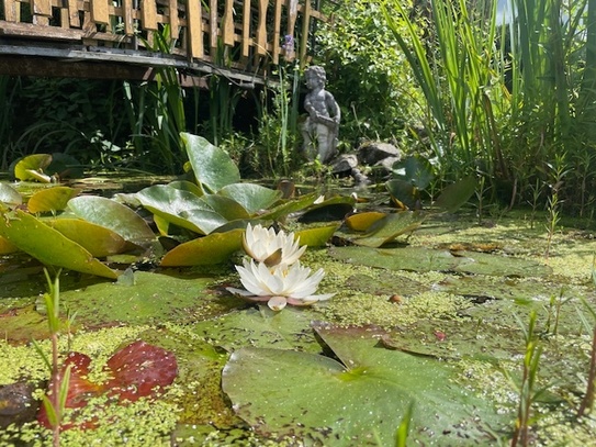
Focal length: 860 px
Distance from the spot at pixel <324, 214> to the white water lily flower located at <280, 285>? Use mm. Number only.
354

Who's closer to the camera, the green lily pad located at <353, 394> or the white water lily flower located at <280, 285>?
green lily pad

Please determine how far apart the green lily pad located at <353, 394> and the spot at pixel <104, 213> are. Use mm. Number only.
424

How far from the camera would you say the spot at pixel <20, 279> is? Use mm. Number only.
972

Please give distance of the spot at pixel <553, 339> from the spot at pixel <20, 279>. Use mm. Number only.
583

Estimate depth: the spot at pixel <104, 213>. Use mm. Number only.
1049

